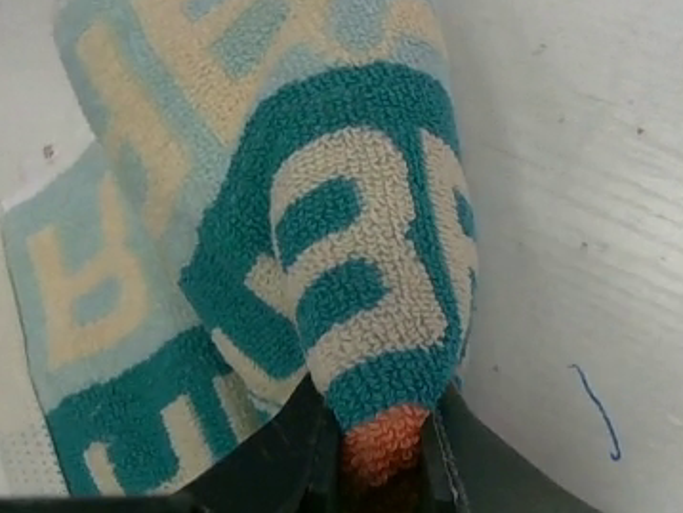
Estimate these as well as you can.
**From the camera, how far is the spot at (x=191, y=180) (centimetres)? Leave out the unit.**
15.0

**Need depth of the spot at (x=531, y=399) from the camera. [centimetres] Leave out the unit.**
17.4

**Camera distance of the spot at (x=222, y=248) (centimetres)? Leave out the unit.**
14.7

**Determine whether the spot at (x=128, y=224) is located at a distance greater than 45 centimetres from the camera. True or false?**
false

